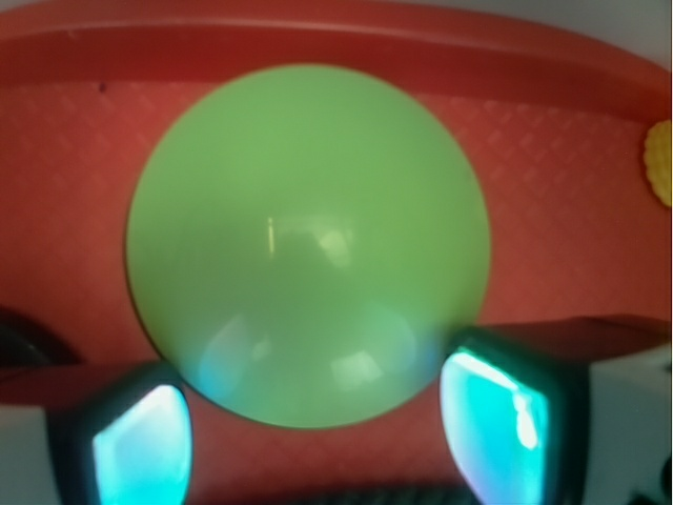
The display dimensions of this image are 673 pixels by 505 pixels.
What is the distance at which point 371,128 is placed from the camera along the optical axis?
6.6 centimetres

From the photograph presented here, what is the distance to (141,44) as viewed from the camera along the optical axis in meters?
0.088

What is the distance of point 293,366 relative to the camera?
6.2 centimetres

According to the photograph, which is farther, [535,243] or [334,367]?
[535,243]

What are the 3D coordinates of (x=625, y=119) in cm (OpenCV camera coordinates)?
(11.0, -5.0, 11.3)

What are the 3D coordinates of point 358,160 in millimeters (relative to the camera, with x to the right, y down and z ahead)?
(7, -18, 64)

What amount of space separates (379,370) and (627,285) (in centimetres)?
10.6

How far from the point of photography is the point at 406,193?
0.215 feet

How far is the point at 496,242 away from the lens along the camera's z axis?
105 millimetres

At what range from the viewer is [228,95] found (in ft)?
0.211

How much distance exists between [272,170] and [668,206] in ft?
0.480

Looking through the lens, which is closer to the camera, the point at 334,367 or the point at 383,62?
the point at 334,367

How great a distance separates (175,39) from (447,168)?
78 millimetres

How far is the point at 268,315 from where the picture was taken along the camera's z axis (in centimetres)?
6.1

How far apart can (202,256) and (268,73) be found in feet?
0.122

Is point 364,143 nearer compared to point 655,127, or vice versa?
point 364,143

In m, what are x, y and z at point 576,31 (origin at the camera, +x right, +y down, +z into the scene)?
(0.079, -0.070, 0.096)

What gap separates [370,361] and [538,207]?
0.082 m

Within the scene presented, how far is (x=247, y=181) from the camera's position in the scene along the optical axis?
62mm

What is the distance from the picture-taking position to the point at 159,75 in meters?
0.096

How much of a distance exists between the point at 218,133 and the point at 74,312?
6.8 centimetres
